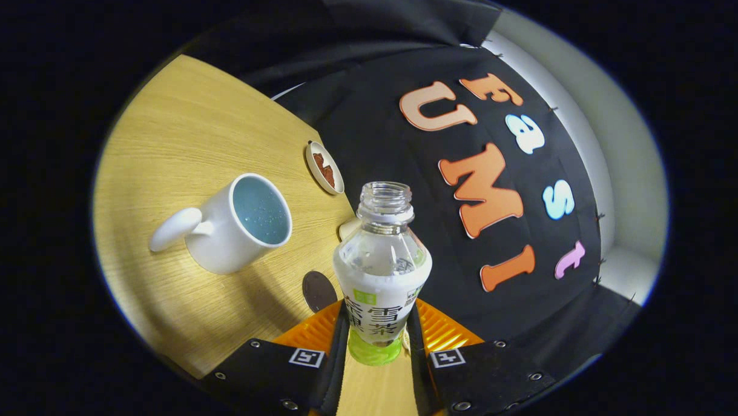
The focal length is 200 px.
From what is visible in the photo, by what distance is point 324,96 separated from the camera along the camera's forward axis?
0.840m

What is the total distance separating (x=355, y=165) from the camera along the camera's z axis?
31.32 inches

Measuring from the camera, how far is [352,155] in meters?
0.800

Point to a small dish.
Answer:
[324, 167]

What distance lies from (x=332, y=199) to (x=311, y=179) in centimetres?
12.3

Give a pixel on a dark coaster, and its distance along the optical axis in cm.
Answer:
(318, 291), 31.3 cm

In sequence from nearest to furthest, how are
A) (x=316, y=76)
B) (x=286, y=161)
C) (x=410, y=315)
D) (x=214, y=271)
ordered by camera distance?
(x=410, y=315) < (x=214, y=271) < (x=286, y=161) < (x=316, y=76)

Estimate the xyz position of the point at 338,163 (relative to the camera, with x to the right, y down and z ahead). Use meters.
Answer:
(-0.131, -0.215, 0.810)

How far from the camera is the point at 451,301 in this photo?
0.705 meters

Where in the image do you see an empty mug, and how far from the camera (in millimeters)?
[230, 224], 117 millimeters

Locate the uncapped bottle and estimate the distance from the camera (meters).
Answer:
[381, 261], 0.091 meters

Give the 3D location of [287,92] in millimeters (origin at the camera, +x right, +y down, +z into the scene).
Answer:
(-479, -769, 886)

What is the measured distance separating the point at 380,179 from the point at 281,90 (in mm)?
840

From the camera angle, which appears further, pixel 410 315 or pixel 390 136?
pixel 390 136

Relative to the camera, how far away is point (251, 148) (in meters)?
0.347

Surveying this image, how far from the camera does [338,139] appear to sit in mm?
815

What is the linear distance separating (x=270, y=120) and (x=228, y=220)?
52.9cm

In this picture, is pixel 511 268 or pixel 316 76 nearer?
pixel 511 268

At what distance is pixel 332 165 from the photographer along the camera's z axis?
2.326ft

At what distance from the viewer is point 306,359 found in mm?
59

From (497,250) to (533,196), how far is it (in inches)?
12.77
